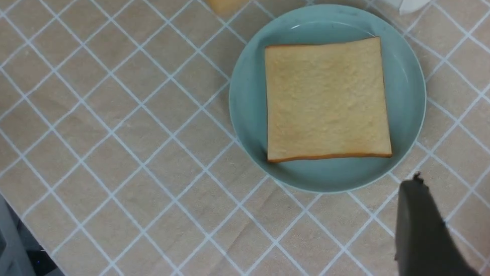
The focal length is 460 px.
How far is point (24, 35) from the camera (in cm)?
51.2
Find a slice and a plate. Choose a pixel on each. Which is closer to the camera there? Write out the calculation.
Slice: at (324, 78), depth ~ 42.6 cm
Plate: at (318, 24), depth ~ 47.4 cm
Comparison: 42.6 < 47.4
Closer: slice
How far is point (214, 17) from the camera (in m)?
0.496
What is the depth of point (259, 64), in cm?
46.5
